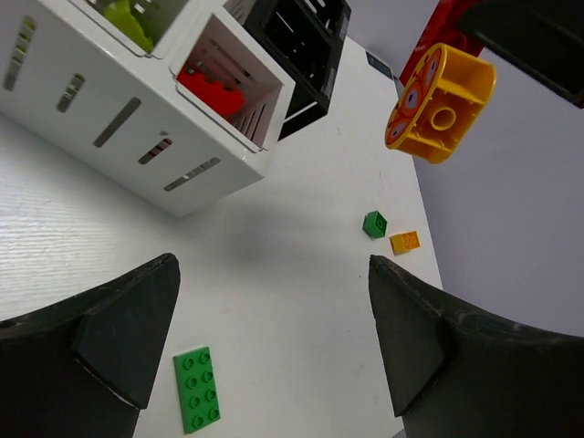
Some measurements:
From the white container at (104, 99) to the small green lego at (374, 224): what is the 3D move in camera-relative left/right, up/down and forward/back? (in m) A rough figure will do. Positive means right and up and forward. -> (+0.25, -0.08, +0.34)
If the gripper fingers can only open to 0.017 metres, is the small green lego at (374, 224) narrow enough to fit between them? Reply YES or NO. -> NO
